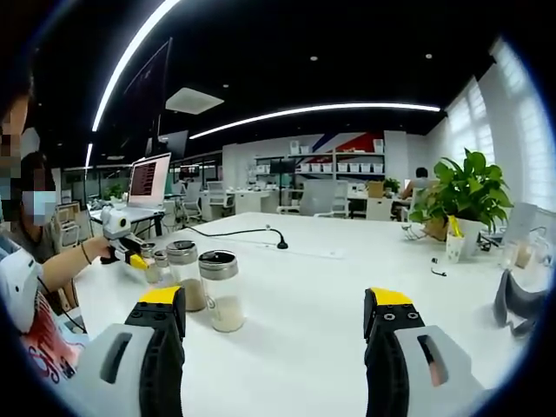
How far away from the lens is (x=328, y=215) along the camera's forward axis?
1710 mm

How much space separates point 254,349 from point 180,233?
2.402 feet

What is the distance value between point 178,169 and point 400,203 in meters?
5.543

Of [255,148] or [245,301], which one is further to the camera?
[255,148]

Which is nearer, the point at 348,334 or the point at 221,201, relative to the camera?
the point at 348,334

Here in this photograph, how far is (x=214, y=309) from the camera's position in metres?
0.223

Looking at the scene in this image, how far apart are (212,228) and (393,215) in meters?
2.729

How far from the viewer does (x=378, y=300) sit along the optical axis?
8.5 centimetres

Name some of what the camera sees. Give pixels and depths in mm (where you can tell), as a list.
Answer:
- cup [449, 249]
- potted plant [460, 195]
- laptop [146, 182]: 712 mm
- brown-filled bottle [184, 276]: 260 mm

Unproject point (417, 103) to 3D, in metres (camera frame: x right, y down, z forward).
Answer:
(2.813, -2.087, 2.389)

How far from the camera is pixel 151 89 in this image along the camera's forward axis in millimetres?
495

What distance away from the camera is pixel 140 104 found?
0.549 metres

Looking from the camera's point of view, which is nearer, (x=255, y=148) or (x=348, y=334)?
(x=348, y=334)

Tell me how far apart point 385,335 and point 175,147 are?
223.2 centimetres

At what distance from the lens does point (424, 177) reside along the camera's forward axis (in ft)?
6.624

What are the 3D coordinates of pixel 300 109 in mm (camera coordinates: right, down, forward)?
(500, -2073, 3452)

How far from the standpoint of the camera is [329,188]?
1925 mm

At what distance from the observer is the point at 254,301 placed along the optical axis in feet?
1.041
